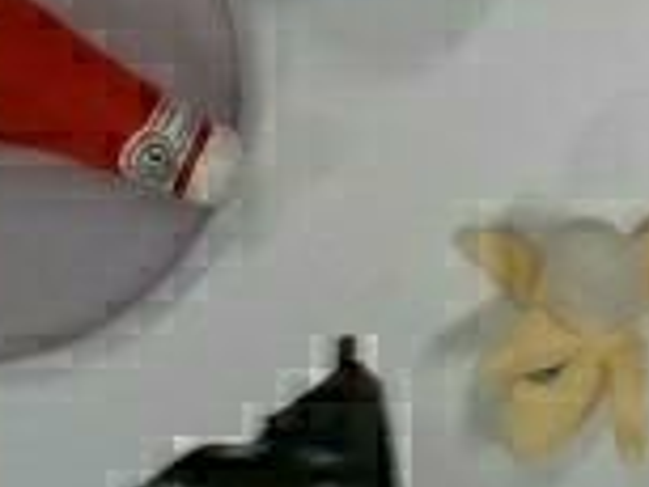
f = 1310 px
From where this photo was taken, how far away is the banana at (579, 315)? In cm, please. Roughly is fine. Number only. 57
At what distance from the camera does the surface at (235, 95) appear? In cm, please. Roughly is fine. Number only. 57
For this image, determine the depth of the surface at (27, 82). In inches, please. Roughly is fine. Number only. 21
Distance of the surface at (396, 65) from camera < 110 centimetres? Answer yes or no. Yes.
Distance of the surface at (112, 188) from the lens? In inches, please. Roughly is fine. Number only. 22
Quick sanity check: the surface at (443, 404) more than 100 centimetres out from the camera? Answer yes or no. No.
